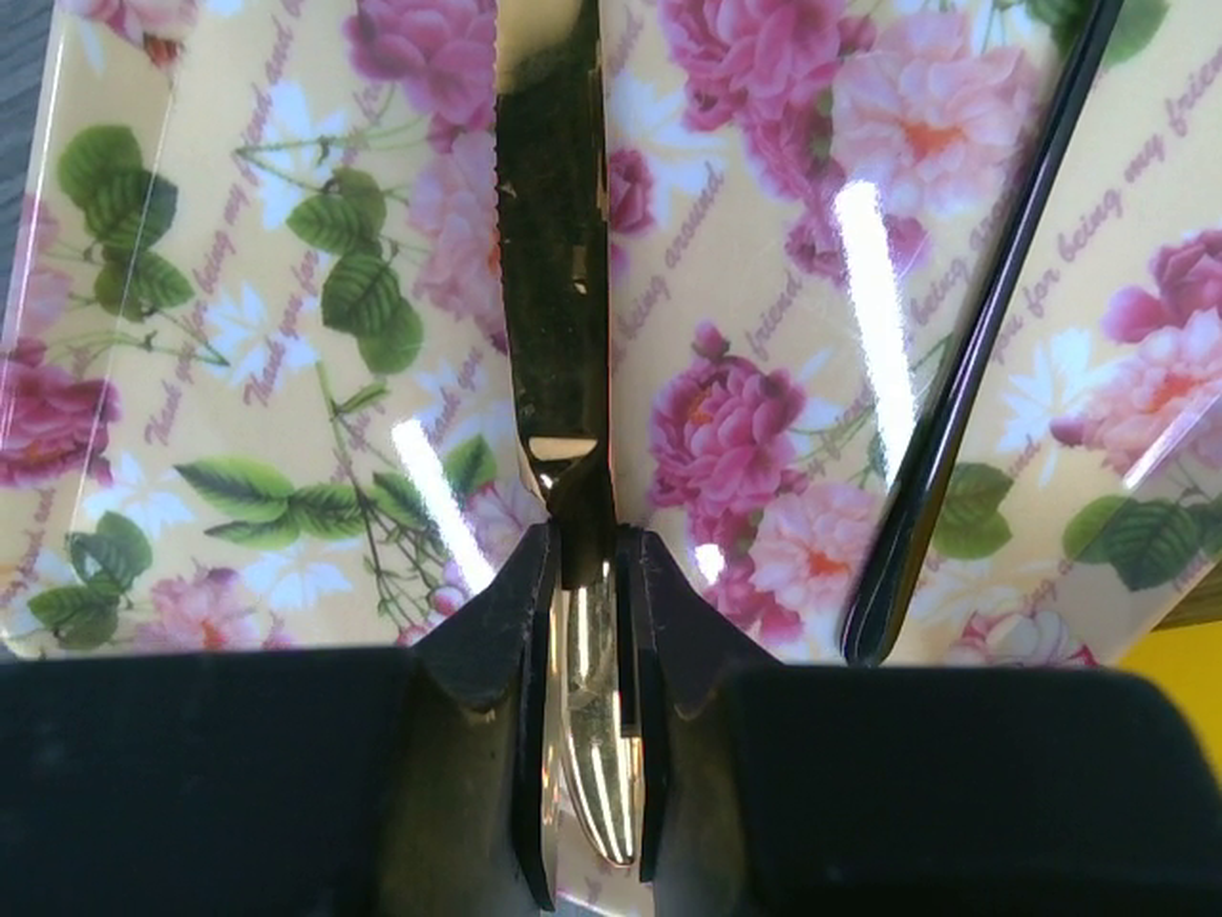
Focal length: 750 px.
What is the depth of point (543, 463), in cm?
13.2
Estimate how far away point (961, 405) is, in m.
0.14
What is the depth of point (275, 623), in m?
0.17
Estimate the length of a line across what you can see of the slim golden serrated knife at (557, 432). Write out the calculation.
Real span ≈ 1.5 cm
Edges: (520, 435), (608, 430)
Span in the image = √((608 − 520)² + (435 − 430)²) = 88 px
